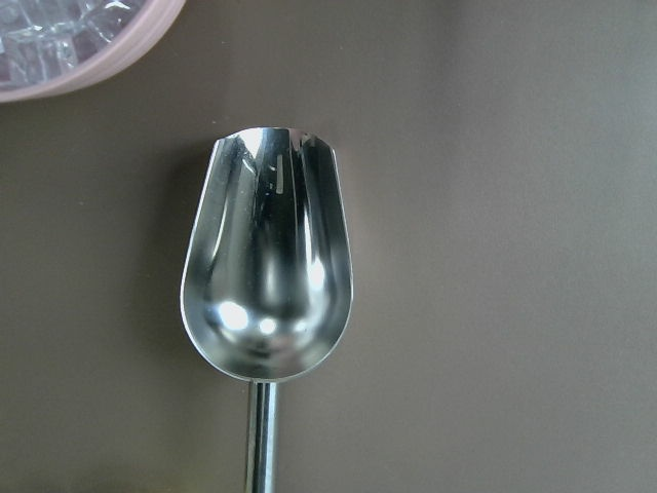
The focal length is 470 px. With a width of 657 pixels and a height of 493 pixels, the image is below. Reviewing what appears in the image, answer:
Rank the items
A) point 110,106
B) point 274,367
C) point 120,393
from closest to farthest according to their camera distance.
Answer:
point 274,367
point 110,106
point 120,393

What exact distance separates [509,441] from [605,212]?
0.541 ft

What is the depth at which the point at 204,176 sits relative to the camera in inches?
11.78

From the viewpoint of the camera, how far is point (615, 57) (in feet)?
0.938

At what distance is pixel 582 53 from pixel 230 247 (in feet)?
0.792

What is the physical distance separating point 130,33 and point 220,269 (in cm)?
13.4

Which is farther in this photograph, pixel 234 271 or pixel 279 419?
pixel 279 419

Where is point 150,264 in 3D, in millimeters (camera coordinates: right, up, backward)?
(-116, -13, -308)

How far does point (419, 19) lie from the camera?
0.932 ft

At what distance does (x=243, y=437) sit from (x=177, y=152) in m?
0.195

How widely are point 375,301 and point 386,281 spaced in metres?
0.015

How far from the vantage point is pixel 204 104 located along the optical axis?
29.3cm

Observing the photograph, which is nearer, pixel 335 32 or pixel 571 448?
pixel 335 32

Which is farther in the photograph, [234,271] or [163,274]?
[163,274]

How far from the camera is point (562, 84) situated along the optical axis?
28.9 cm

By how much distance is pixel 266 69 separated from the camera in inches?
11.39

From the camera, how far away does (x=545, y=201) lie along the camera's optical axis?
299 millimetres

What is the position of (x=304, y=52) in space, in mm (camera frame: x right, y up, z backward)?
(-15, 116, -288)

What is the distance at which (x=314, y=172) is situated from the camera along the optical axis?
27.9cm

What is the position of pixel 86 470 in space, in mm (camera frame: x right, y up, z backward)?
(-170, -158, -330)

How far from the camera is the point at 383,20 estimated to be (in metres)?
0.284

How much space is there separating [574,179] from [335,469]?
9.80 inches

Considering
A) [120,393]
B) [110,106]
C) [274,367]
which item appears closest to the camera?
[274,367]
